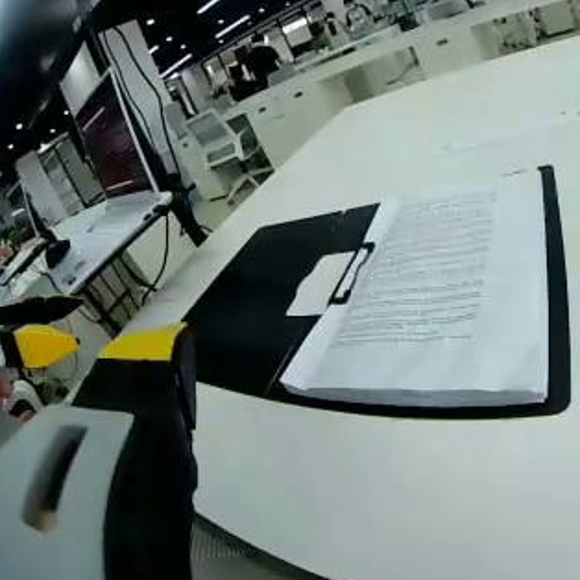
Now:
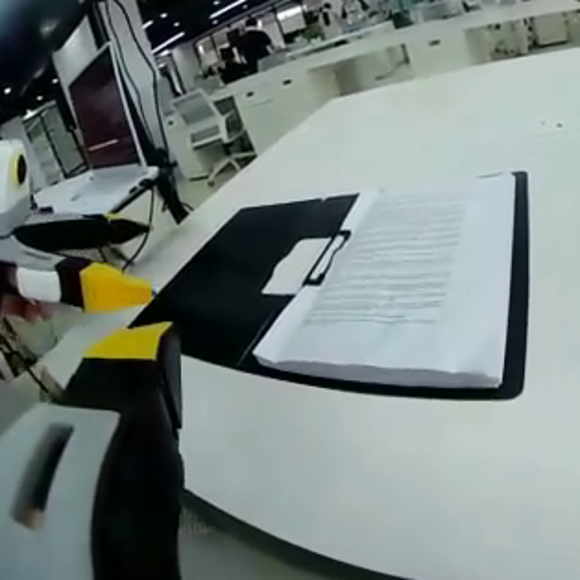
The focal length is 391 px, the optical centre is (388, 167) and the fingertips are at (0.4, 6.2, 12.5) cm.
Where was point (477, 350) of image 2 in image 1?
[519, 364]
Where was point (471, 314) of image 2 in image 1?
[509, 325]
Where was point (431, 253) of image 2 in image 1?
[461, 261]
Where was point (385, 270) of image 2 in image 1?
[413, 283]
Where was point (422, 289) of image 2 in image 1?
[454, 300]
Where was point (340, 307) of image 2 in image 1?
[369, 326]
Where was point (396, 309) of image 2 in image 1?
[428, 325]
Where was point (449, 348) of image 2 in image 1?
[488, 363]
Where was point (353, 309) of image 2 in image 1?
[383, 328]
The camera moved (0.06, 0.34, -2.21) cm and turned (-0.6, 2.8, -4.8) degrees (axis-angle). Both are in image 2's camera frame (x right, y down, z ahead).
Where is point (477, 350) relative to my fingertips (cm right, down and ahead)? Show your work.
Same point in image 1: (519, 364)
Lens distortion: too large to triangulate
Depth by eye ~ 25.3 cm
Right of the camera ~ 6.4 cm
Down from the camera ~ 13.2 cm
Offset = (right, down, depth) - fingertips = (6.4, 13.2, 25.3) - (0.4, 6.2, 12.5) = (6.0, 7.0, 12.8) cm
Between the fingers? no
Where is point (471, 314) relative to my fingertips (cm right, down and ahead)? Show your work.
Same point in image 1: (509, 325)
Lens distortion: too large to triangulate
Depth by eye ~ 28.8 cm
Right of the camera ~ 6.6 cm
Down from the camera ~ 11.7 cm
Offset = (right, down, depth) - fingertips = (6.6, 11.7, 28.8) - (0.4, 6.2, 12.5) = (6.2, 5.5, 16.3) cm
Between the fingers? no
